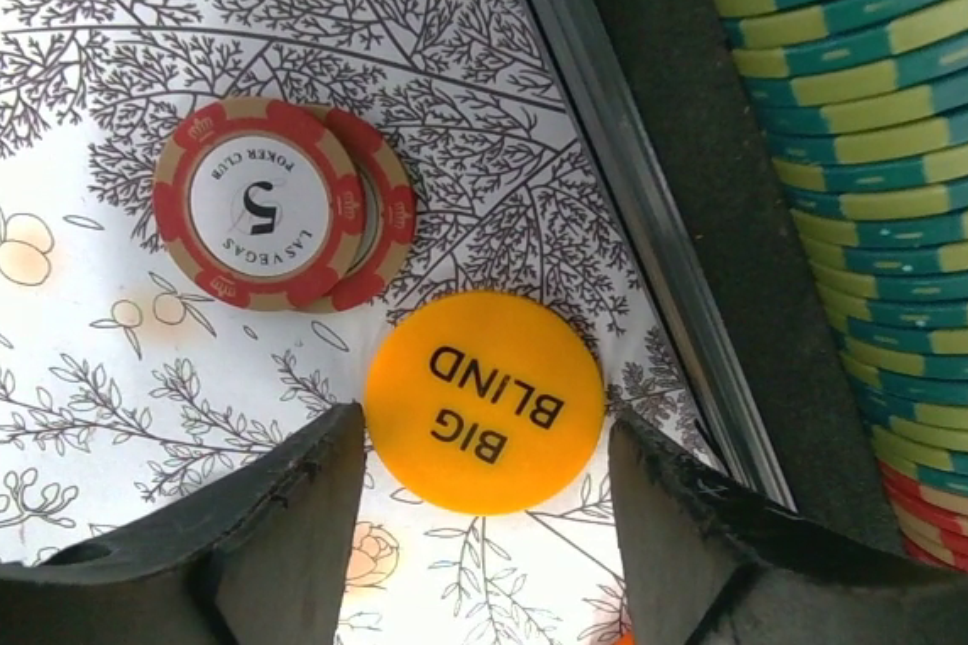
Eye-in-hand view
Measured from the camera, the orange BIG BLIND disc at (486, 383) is 14cm away.
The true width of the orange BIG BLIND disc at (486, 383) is 5cm.
